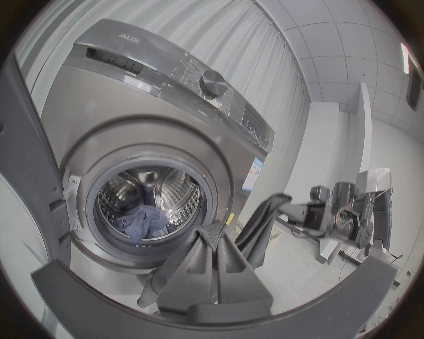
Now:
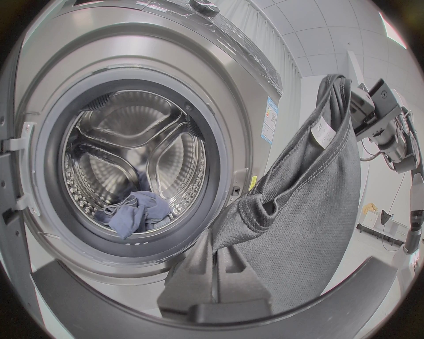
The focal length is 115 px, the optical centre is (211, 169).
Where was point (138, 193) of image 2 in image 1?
[146, 207]
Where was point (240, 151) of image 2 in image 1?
[223, 199]
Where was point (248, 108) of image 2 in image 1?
[234, 171]
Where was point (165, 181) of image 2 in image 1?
[166, 194]
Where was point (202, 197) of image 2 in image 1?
[193, 221]
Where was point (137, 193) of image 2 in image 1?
[145, 207]
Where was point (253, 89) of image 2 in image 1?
[241, 156]
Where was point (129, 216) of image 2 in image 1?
[140, 227]
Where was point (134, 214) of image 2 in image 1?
[143, 225]
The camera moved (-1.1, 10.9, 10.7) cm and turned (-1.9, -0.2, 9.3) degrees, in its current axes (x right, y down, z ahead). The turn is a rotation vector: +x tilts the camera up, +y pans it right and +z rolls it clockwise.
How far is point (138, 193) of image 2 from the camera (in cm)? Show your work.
Match in image 1: (146, 207)
Lens distortion: too large to triangulate
Depth by eye ≈ 32.2 cm
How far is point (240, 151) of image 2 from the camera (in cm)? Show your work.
Match in image 1: (223, 199)
Lens distortion: small
Without the rotation = (223, 199) rotated by (1.9, 0.2, -9.3) degrees = (228, 193)
Disparity in y = 193 − 151 = 42 px
Pixels from centre = 193 − 169 = 24 px
Depth = (focal length × move down − pixels from centre × move ahead) ÷ disparity = (115 × 10.9 − 24 × 10.7) ÷ 42 = (1253.5 − 256.8) ÷ 42 = 996.7 ÷ 42 = 23.7 cm
